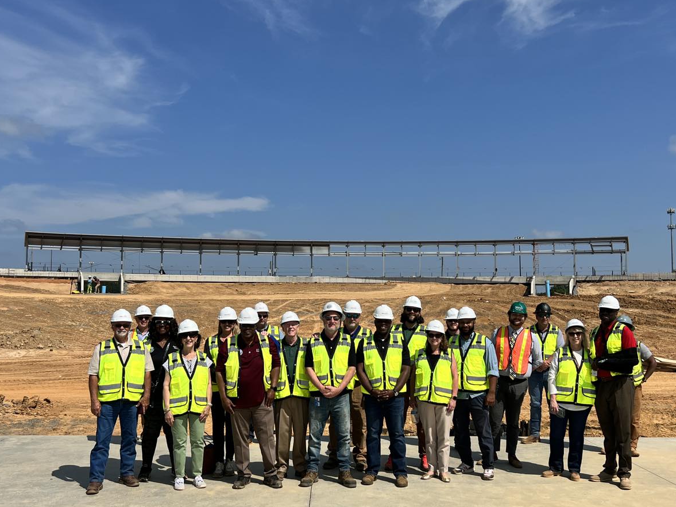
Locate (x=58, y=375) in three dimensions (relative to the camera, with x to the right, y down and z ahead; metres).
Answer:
(-8.90, 3.90, 18.83)

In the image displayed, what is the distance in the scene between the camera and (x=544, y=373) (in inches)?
359

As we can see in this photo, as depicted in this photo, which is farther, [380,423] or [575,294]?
[575,294]

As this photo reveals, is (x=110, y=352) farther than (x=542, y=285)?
No

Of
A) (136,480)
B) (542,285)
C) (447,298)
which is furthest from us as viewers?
(542,285)

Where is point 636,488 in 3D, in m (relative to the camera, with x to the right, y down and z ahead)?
(3.37, 2.66, 6.59)

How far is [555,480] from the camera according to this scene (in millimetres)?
6962

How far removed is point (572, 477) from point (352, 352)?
3033mm

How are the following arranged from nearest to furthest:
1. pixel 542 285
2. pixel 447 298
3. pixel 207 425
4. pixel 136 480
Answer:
pixel 136 480
pixel 207 425
pixel 447 298
pixel 542 285

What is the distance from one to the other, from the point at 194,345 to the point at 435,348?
113 inches

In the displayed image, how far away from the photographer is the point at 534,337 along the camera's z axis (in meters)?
8.87

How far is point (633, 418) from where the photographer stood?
8.21 metres

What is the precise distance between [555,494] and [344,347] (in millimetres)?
2805

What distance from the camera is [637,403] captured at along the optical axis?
333 inches

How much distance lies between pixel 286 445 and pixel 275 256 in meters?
46.4

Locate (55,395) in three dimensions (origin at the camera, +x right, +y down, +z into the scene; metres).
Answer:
(-7.29, 3.69, 15.28)

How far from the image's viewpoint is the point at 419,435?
26.1 ft

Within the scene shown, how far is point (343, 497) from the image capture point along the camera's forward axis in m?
6.22

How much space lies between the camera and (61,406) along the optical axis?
44.8 feet

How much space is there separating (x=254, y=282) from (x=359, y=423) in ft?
142

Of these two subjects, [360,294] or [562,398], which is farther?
[360,294]

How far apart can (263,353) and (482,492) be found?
2889mm

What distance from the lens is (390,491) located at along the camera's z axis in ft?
21.3
